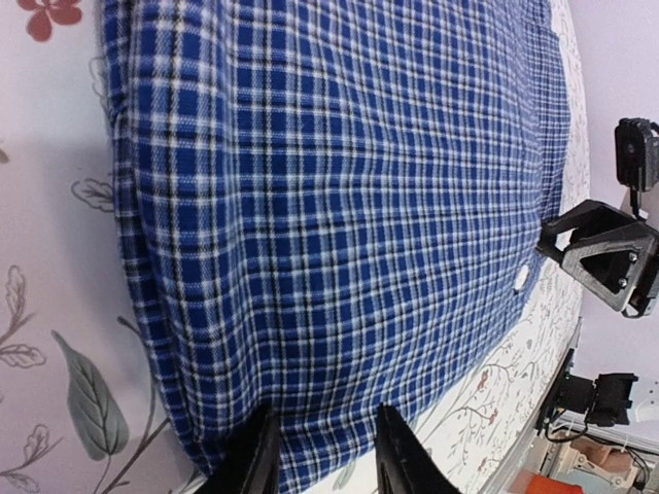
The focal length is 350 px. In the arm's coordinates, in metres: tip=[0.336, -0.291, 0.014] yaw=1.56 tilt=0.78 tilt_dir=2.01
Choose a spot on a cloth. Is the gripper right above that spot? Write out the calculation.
Cloth: pixel (340, 169)
Going straight down, the gripper lands at: (320, 415)
Gap right in the image ≈ 0.002 m
Gap up in the image ≈ 0.071 m
Image right, in the arm's axes = (cos(yaw), sin(yaw)) = (cos(1.56), sin(1.56)) = (0.011, 1.000)
Image up, in the arm's axes = (-sin(yaw), cos(yaw)) = (-1.000, 0.011)
Move = gap right * image right + gap up * image up = 0.002 * (0.011, 1.000) + 0.071 * (-1.000, 0.011) = (-0.071, 0.003) m
Target = tip + move = (0.336, -0.291) + (-0.071, 0.003) = (0.265, -0.288) m
Length of the move = sqrt((-0.071)^2 + 0.003^2) = 0.071 m
Lined up (within 0.02 m)? 0.071 >= 0.02, so no
